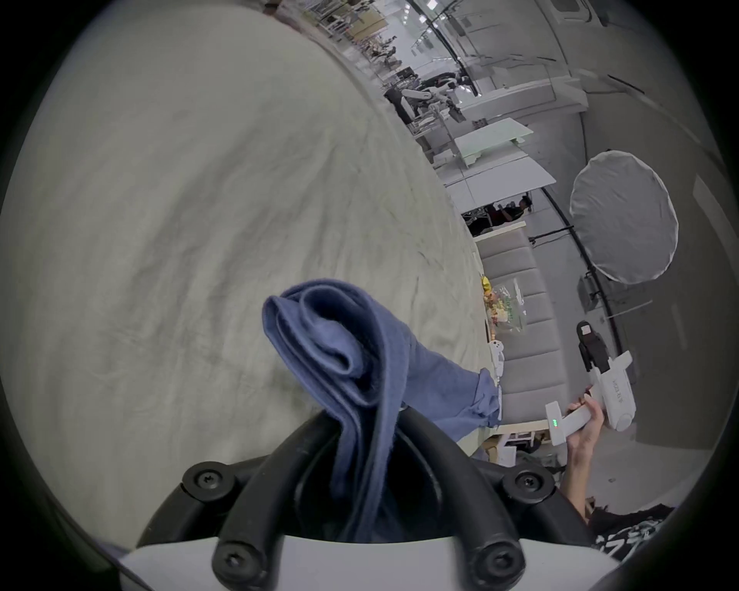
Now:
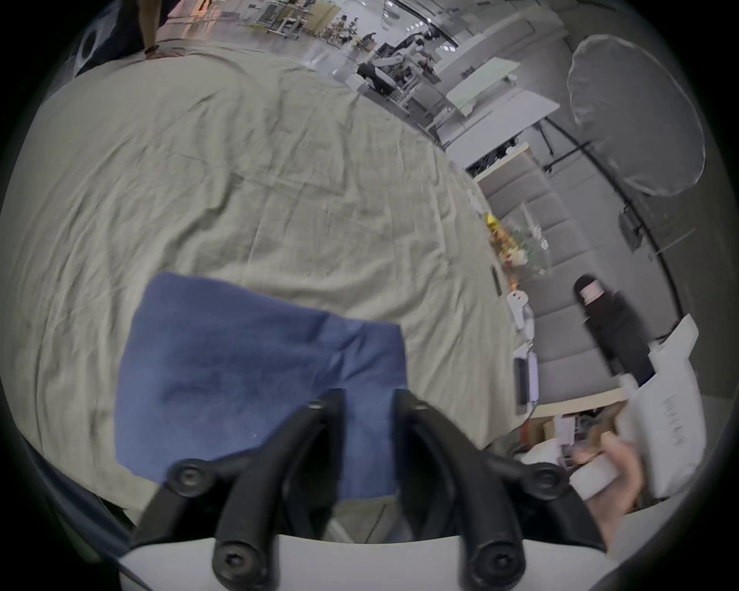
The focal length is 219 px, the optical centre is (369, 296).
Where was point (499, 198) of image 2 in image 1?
[492, 262]
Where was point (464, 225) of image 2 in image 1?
[474, 287]
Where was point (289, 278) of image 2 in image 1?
[438, 330]
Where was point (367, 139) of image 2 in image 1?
[437, 210]
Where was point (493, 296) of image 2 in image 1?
[484, 342]
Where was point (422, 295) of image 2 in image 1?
[466, 341]
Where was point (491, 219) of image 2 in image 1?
[485, 281]
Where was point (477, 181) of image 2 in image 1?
[475, 242]
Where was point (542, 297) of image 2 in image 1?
[511, 347]
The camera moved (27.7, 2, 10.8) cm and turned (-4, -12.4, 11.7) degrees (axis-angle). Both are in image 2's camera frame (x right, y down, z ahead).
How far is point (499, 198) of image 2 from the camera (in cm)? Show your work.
In image 1: (492, 262)
Lens distortion: too large to triangulate
Estimated depth ≈ 85.8 cm
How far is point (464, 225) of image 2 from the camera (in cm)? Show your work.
In image 1: (474, 287)
Lens distortion: too large to triangulate
Estimated depth ≈ 58.1 cm
